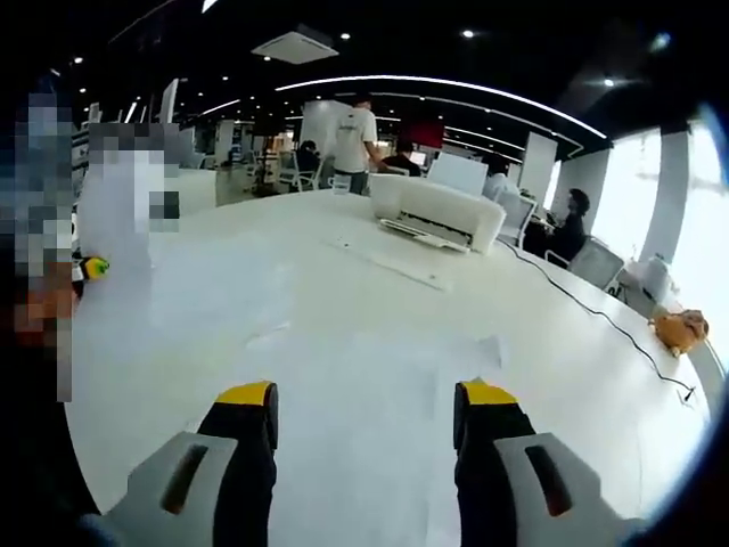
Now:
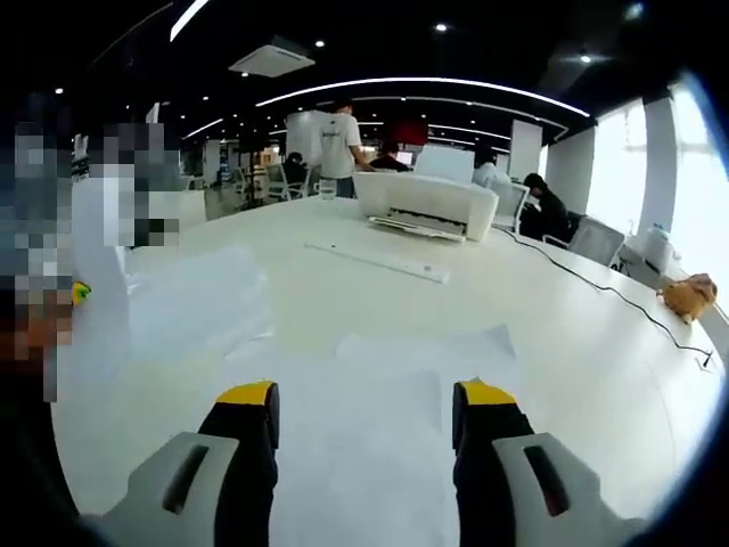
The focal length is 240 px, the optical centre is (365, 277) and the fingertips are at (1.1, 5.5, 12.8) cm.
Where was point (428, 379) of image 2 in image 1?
[427, 382]
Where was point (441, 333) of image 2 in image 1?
[442, 339]
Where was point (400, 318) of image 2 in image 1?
[407, 321]
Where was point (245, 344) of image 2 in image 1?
[262, 334]
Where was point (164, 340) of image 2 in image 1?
[186, 323]
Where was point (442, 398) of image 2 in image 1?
[440, 397]
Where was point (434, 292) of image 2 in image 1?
[437, 299]
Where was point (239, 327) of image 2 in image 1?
[256, 316]
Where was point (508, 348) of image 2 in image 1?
[498, 360]
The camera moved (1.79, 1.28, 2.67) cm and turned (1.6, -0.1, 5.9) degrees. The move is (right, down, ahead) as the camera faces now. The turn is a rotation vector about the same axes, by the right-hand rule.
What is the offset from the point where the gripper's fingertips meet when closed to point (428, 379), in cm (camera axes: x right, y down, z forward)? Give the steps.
In image 1: (427, 382)
Lens distortion: too large to triangulate
Depth by eye ~ 19.8 cm
Right of the camera ~ 5.7 cm
Down from the camera ~ 9.3 cm
From the fingertips = (right, down, depth) - fingertips = (5.7, 9.3, 19.8) - (1.1, 5.5, 12.8) = (4.6, 3.8, 7.0) cm
Between the fingers? no
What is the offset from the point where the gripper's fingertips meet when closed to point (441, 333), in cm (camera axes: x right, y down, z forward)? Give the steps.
In image 1: (442, 339)
Lens distortion: small
Without the rotation = (442, 339) rotated by (-1.6, 0.1, -5.9) degrees = (449, 338)
Shift in x = 449 - 441 = 8 px, too small to triangulate
Depth by eye ~ 25.9 cm
Right of the camera ~ 8.7 cm
Down from the camera ~ 6.4 cm
From the fingertips = (right, down, depth) - fingertips = (8.7, 6.4, 25.9) - (1.1, 5.5, 12.8) = (7.6, 0.9, 13.1) cm
Between the fingers? no
